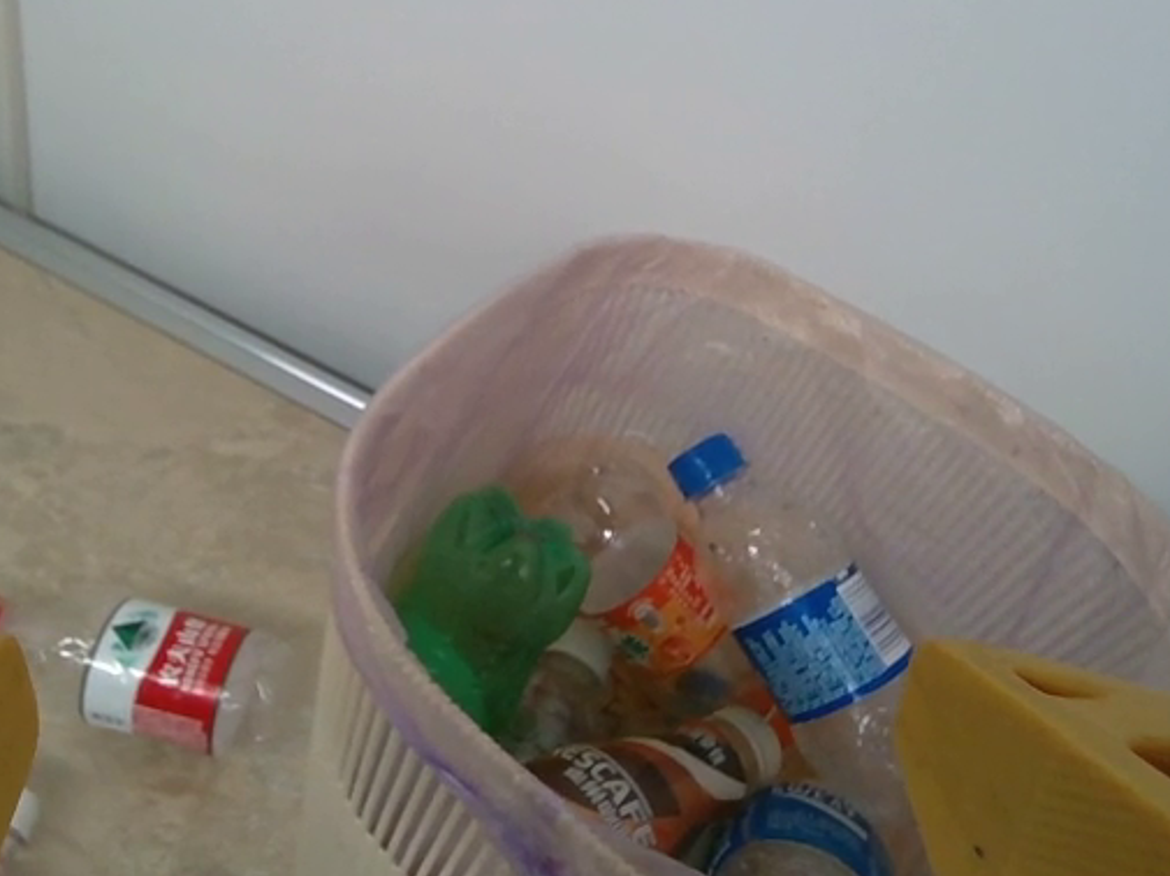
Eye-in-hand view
Picture-wise, does getting the blue cap located at (x=712, y=460) to the label located at (x=825, y=647) require moving it down or up?
Answer:
down
With the gripper camera view in mind, would the label located at (x=825, y=647) be wider than 9 cm?
Answer:
no
Must the label located at (x=825, y=647) go left or right to be in the horizontal centre of the picture?
Answer:
left
